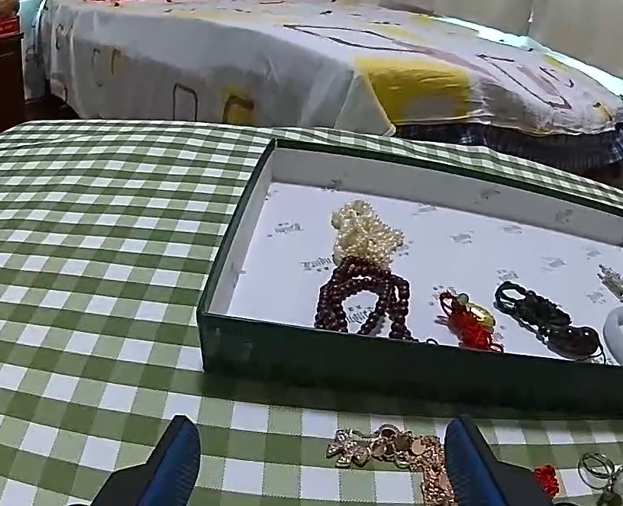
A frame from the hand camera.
Operator: What's farther from the viewpoint: the red tassel charm at (469, 323) or the dark green tray at (476, 376)?
Robot: the red tassel charm
Operator: depth from camera for the bed at (324, 59)
Robot: roughly 56.3 centimetres
Operator: Estimate the distance from the camera to the spot at (473, 430).
Robot: roughly 10.2 centimetres
Operator: Tell me how far it is between the red tassel charm at (469, 323) and the bed at (324, 59).
Robot: roughly 43.8 centimetres
Operator: Are the camera and the spot at (227, 503) separated by more than 10 centimetres? (yes/no)
Robot: yes
Operator: Of the spot at (496, 103) and the spot at (160, 307), which is a longer way from the camera?
Robot: the spot at (496, 103)
Operator: is the spot at (118, 355) behind the spot at (202, 33) depth-wise
(yes/no)
Robot: no
Operator: Let me know the depth of the spot at (341, 159).
Robot: roughly 36.0 centimetres
